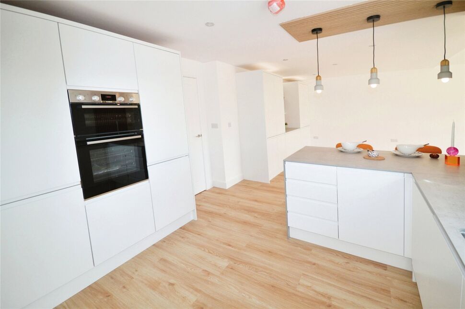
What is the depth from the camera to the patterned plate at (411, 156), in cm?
230.3
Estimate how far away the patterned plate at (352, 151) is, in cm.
271.1
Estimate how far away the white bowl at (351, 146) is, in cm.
267.2
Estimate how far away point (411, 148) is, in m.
2.305
